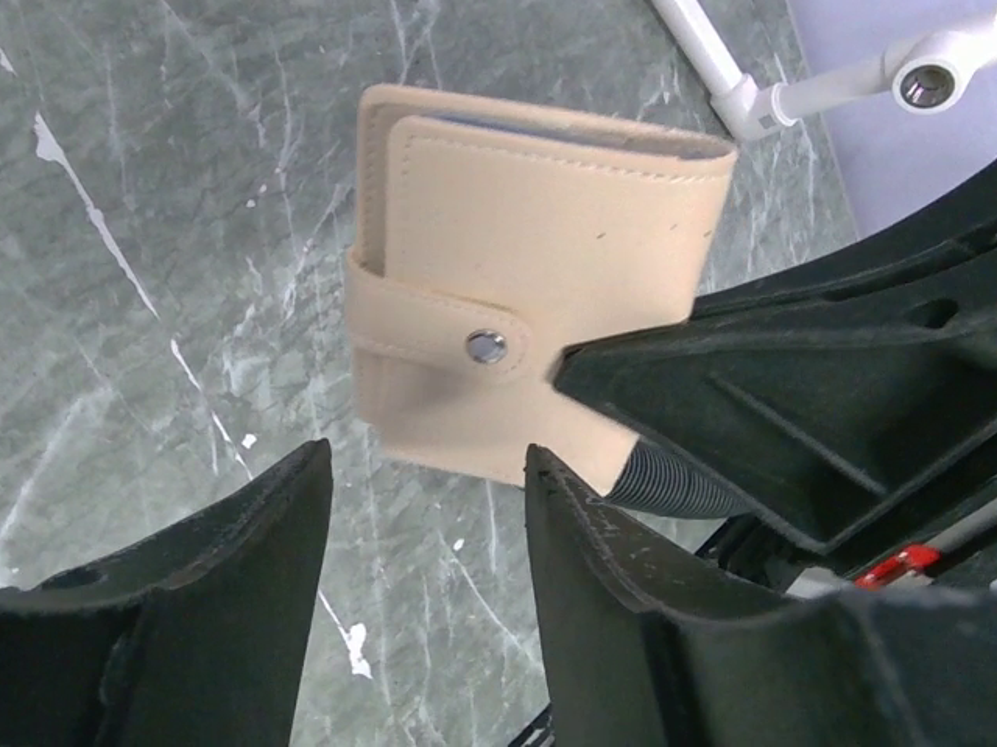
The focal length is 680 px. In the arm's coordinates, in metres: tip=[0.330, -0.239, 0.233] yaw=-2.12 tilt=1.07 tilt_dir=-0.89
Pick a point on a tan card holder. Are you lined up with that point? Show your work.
Tan card holder: pixel (541, 209)
Going straight down, the gripper lands at: (215, 442)
Error right in the image ~ 0.016 m
Error up in the image ~ 0.053 m
Image right, in the arm's axes = (cos(yaw), sin(yaw)) = (cos(-2.12), sin(-2.12)) = (-0.522, -0.853)
Image up, in the arm's axes = (-sin(yaw), cos(yaw)) = (0.853, -0.522)
Move = error right * image right + error up * image up = 0.016 * (-0.522, -0.853) + 0.053 * (0.853, -0.522) = (0.037, -0.041) m
Goal = tip + move = (0.330, -0.239) + (0.037, -0.041) = (0.367, -0.280) m
Distance to move = sqrt(0.037**2 + (-0.041)**2) = 0.055 m
Lined up (within 0.02 m)? 0.055 >= 0.02, so no
